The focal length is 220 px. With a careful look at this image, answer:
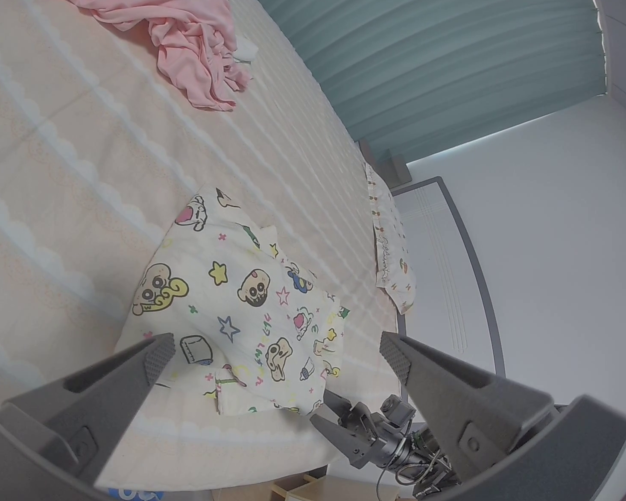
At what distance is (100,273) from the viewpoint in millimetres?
123

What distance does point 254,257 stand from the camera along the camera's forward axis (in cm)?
23.9

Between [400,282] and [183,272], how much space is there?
2.920 ft

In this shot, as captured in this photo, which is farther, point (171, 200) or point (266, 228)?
point (266, 228)

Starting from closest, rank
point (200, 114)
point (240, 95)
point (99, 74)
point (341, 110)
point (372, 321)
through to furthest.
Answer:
point (99, 74) → point (200, 114) → point (240, 95) → point (372, 321) → point (341, 110)

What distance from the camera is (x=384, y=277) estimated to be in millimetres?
831

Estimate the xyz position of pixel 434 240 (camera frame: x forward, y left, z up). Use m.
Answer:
(1.243, -0.712, 0.046)

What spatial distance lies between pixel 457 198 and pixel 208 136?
1.52m

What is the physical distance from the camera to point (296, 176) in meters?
0.46

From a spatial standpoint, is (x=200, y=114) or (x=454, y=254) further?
(x=454, y=254)

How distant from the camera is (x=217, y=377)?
0.18 metres

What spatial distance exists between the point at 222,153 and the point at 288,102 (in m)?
0.39

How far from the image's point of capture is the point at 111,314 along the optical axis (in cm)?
12.5

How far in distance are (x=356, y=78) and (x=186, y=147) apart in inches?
57.61

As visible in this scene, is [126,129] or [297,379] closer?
[126,129]

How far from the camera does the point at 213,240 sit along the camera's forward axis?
0.663 ft

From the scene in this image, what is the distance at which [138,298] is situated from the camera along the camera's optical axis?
5.62 inches

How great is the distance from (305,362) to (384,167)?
1749 mm

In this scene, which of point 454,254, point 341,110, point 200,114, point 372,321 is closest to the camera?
point 200,114

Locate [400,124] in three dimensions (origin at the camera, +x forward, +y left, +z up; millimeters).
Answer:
(1461, -683, 913)

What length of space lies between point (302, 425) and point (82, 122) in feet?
1.54

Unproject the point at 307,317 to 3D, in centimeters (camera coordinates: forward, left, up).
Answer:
(32.2, 0.7, -9.9)

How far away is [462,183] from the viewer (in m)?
1.34
